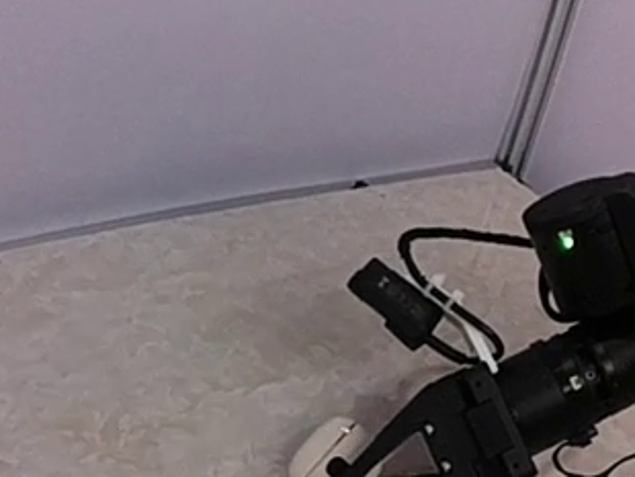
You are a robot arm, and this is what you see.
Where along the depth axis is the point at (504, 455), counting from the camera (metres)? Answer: 0.336 metres
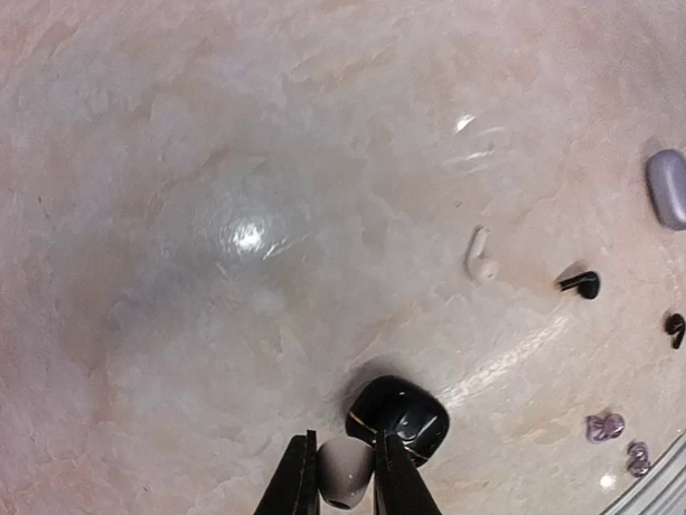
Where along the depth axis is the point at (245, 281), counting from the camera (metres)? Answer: 0.192 metres
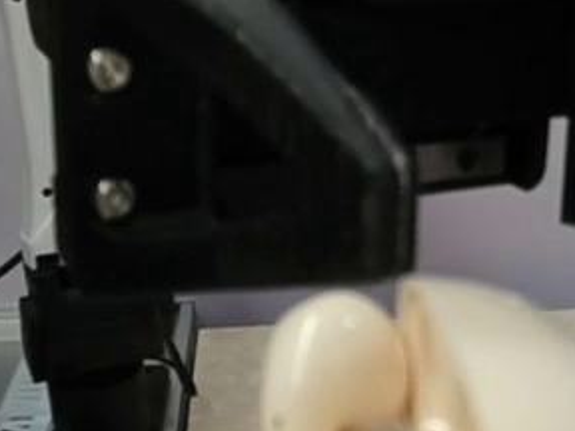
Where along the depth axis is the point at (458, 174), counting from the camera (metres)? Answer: 0.221 metres
